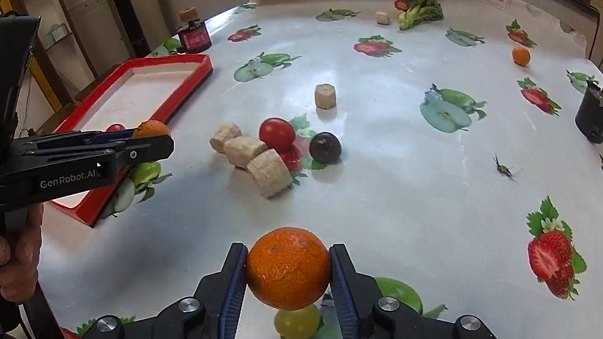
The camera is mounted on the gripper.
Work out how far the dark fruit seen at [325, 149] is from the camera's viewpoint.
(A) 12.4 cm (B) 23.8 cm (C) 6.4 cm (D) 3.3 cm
(B) 23.8 cm
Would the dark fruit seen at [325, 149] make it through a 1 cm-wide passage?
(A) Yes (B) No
(B) No
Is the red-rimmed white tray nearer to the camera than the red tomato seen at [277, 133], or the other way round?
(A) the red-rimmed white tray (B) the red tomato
(B) the red tomato
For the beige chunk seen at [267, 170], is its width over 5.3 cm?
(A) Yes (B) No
(B) No
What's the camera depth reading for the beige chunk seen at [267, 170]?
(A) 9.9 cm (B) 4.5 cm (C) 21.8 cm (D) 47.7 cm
(C) 21.8 cm
